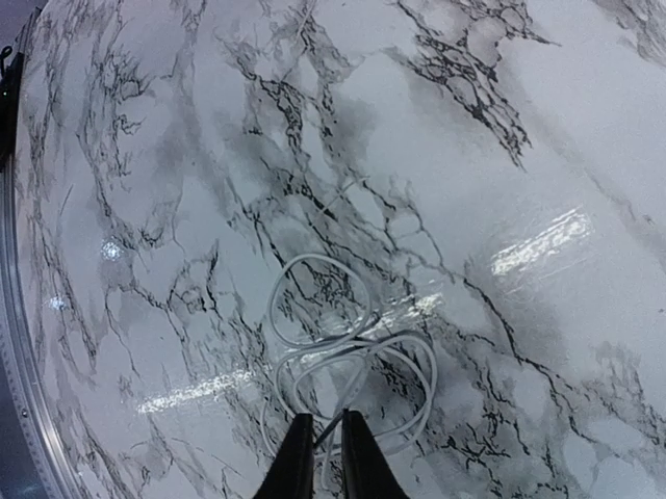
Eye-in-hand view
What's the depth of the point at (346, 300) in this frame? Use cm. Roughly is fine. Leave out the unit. 14
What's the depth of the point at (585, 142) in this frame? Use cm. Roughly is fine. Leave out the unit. 10
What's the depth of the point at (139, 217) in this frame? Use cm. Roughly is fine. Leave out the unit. 19
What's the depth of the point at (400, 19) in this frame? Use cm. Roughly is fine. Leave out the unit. 13
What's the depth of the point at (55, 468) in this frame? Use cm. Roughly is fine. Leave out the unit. 24
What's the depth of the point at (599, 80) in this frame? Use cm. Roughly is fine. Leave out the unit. 10
